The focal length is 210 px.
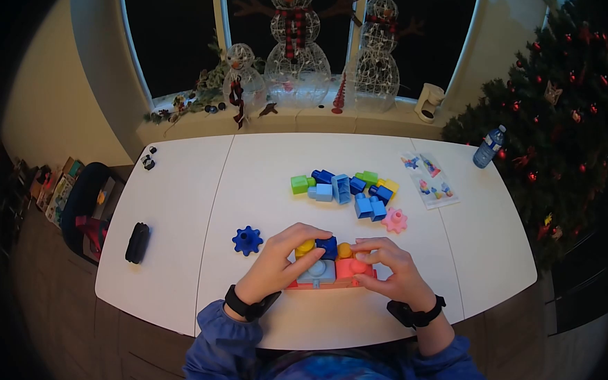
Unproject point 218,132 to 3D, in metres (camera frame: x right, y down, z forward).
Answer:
(-0.543, -0.360, 1.238)

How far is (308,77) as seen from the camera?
3.900 feet

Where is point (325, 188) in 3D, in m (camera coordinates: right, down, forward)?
(0.050, -0.002, 0.494)

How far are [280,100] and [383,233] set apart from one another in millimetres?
1146

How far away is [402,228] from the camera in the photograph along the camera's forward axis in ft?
1.508

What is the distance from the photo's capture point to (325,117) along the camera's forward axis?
1.328 metres

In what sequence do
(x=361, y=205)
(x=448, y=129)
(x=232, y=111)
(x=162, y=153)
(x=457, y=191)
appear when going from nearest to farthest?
(x=361, y=205) < (x=457, y=191) < (x=162, y=153) < (x=448, y=129) < (x=232, y=111)

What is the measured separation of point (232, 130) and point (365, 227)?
42.07 inches

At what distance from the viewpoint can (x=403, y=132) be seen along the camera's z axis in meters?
1.342

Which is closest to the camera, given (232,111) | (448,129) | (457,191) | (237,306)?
(237,306)

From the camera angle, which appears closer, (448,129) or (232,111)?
(448,129)

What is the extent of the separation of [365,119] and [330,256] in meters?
1.197

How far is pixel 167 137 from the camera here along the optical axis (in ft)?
4.026

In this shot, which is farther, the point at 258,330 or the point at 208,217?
the point at 208,217

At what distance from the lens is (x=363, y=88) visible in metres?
1.198

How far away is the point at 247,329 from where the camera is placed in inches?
10.75

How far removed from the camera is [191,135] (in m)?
1.237

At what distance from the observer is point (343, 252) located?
329 mm

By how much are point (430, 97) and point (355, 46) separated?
2.026ft

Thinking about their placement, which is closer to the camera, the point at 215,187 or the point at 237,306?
the point at 237,306

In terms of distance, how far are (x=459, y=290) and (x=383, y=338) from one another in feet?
0.729

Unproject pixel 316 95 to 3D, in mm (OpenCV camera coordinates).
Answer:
(72, -601, 1270)

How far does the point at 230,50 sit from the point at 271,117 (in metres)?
0.511
